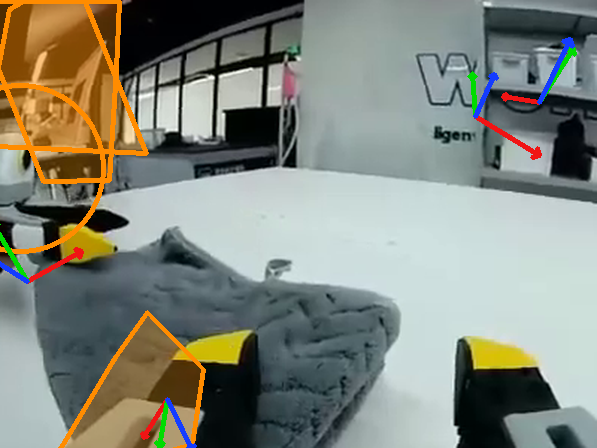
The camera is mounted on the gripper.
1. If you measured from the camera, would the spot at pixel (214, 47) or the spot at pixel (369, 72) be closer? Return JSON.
{"answer": "spot at pixel (369, 72)"}
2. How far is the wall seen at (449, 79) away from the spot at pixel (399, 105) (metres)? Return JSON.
{"answer_m": 0.50}
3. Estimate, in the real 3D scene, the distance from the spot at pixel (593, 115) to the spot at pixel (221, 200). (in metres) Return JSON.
{"answer_m": 2.68}
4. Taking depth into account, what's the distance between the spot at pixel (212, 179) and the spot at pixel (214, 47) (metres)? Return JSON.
{"answer_m": 4.21}
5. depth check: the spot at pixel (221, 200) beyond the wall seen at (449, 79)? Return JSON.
{"answer": false}
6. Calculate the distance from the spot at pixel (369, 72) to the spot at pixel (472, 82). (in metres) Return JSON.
{"answer_m": 0.88}
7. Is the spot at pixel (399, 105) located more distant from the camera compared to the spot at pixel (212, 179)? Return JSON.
{"answer": true}
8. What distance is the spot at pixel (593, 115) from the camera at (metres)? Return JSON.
{"answer_m": 1.53}
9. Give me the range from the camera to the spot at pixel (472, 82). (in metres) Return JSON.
{"answer_m": 2.07}
